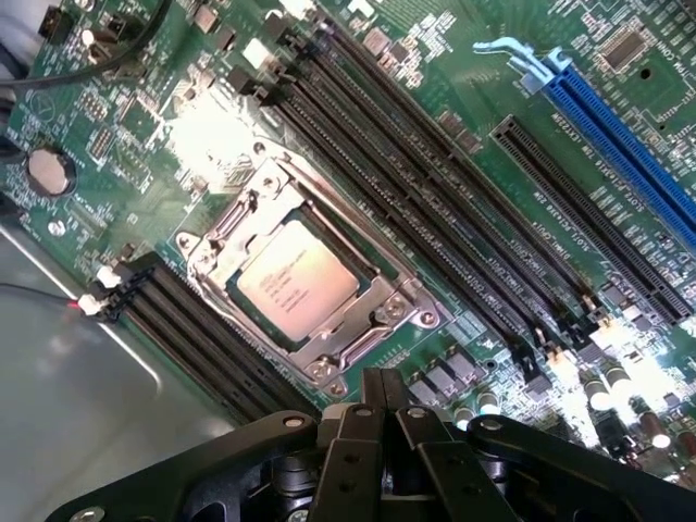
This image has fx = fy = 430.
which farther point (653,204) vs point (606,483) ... Point (653,204)
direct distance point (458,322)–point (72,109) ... 18.8 centimetres
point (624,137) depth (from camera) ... 12.9 centimetres
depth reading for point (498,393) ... 18.0 centimetres
